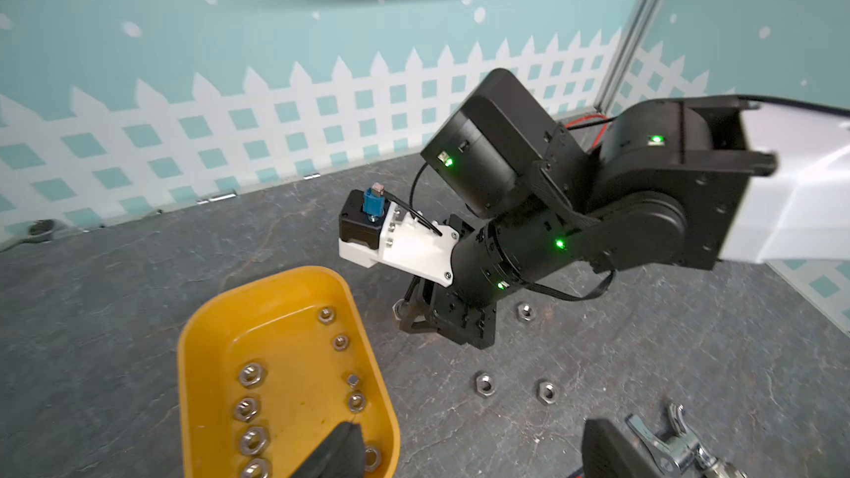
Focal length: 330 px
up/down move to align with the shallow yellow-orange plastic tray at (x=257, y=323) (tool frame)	165 mm down
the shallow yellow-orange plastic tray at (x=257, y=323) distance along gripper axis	263 mm
